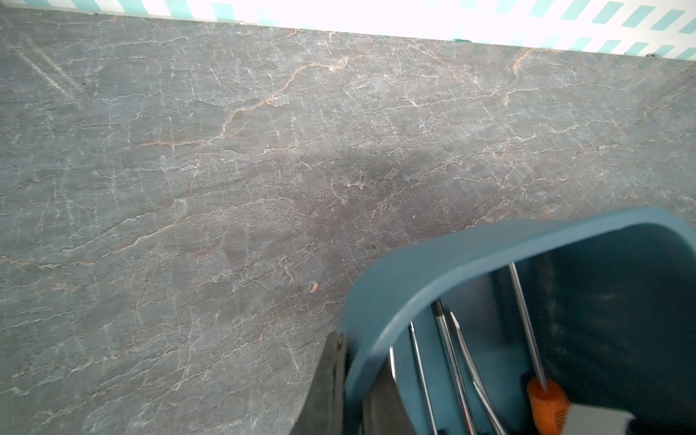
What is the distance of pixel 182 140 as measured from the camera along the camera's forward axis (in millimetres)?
260

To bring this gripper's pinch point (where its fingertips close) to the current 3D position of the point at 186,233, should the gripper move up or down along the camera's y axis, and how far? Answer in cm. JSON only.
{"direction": "up", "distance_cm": 3.2}

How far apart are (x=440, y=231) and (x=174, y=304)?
0.251 metres

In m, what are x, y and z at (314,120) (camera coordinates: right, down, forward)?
(-0.042, -0.102, 0.290)

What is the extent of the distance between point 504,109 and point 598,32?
11.29 inches

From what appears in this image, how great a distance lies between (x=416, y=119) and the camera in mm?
310

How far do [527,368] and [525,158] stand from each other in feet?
0.769

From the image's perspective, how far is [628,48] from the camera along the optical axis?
453mm

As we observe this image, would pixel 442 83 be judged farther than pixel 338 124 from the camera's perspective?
Yes

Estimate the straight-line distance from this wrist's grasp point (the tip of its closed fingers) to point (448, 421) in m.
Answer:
0.118

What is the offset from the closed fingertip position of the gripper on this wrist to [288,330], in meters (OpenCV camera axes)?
(-0.051, 0.042, 0.108)

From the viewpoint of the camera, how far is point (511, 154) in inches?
12.10

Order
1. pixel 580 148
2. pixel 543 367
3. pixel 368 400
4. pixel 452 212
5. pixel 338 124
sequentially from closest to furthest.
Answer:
pixel 368 400 < pixel 543 367 < pixel 452 212 < pixel 338 124 < pixel 580 148

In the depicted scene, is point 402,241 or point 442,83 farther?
point 442,83

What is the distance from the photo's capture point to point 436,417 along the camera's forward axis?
0.513 ft

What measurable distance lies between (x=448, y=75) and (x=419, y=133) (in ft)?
0.390

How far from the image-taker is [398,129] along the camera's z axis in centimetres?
30.0

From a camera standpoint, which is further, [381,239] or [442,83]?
[442,83]

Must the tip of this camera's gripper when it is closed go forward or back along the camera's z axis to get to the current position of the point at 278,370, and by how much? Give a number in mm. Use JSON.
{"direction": "forward", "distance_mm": 96}

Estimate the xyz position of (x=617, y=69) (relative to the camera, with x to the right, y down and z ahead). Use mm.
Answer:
(447, -223, 404)

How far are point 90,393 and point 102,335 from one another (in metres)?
0.035

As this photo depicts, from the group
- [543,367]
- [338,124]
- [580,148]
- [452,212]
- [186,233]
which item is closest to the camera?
[543,367]

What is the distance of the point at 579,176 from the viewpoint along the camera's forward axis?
30.6cm

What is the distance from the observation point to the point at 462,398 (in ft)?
0.520

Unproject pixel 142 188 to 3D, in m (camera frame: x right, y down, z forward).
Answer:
(-0.200, -0.021, 0.235)

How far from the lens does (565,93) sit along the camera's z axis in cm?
36.5

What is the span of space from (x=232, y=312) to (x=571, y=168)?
0.417 m
